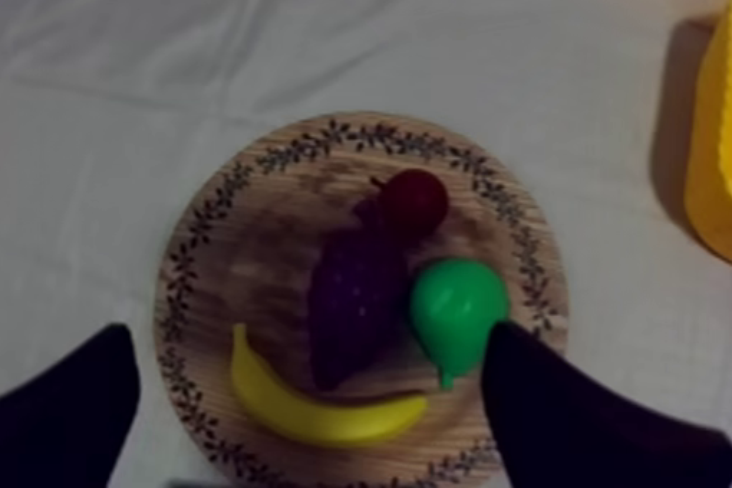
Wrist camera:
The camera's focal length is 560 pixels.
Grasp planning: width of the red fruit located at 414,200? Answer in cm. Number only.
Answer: 4.6
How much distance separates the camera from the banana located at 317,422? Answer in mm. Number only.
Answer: 353
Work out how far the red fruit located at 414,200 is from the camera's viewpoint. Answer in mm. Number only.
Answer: 369
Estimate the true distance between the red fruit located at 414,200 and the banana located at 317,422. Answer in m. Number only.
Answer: 0.161
